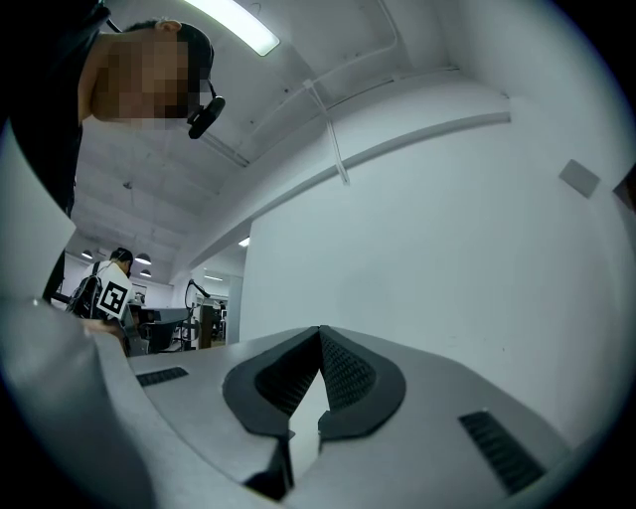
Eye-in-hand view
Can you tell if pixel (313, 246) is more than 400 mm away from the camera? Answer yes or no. Yes
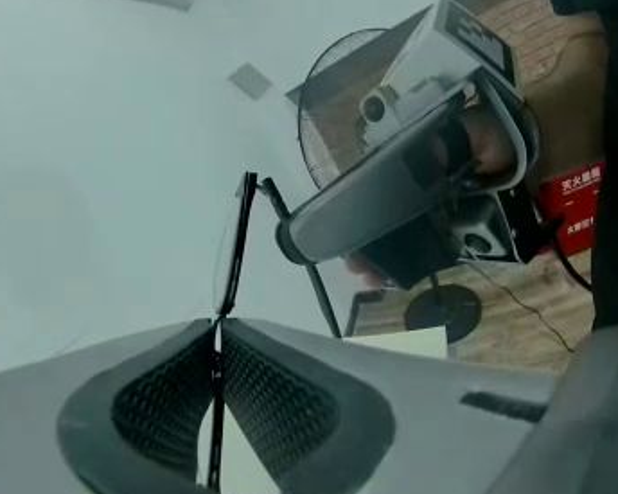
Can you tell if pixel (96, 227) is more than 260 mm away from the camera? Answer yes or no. Yes
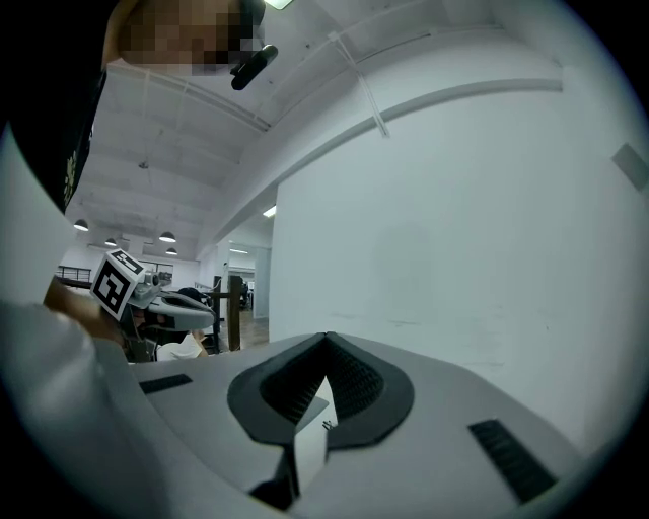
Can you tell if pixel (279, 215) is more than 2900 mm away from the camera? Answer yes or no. No
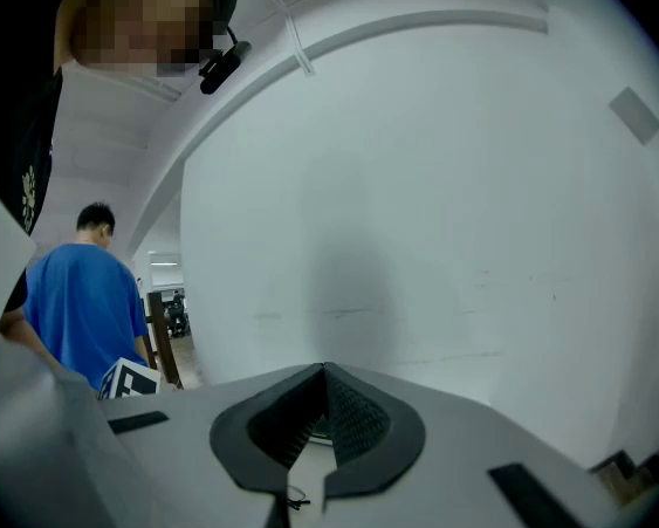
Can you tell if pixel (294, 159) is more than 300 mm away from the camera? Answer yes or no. Yes
